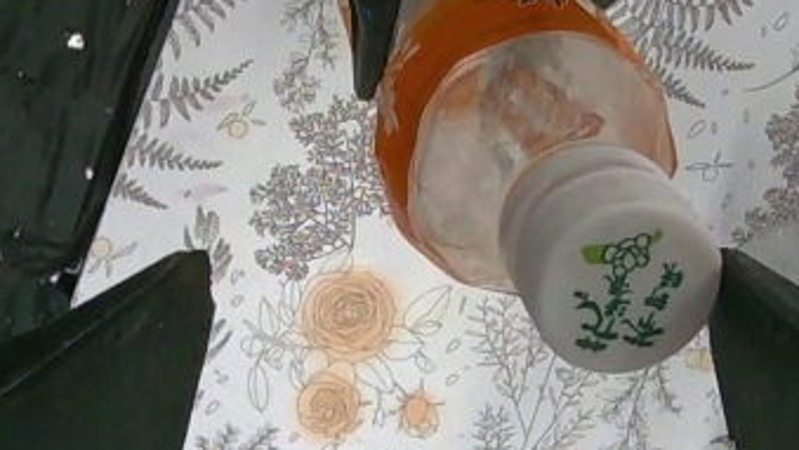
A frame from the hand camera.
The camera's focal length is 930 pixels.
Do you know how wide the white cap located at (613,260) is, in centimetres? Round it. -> Roughly 3 centimetres
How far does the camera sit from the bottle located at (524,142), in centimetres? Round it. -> Roughly 16 centimetres
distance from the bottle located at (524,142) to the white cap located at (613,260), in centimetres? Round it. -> Roughly 3 centimetres
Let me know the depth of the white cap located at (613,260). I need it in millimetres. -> Roughly 132 millimetres
